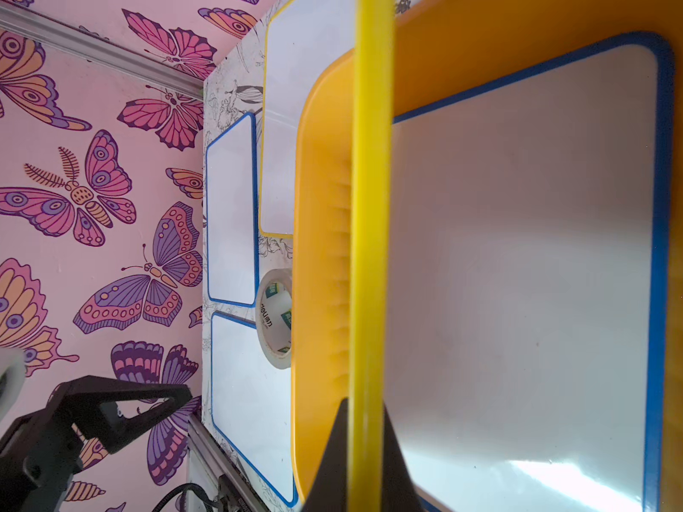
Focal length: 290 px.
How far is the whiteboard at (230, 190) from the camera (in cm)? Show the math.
True size ≈ 30.3 cm
Endpoints: (229, 127), (233, 303)
Apparent size = √((233 - 229)² + (303 - 127)²) = 176 px
Distance from the camera = focal length × true size / apparent size = 290 × 30.3 / 176 = 49.9 cm
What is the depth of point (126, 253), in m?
0.605
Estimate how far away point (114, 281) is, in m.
0.592
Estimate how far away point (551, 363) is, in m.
0.183
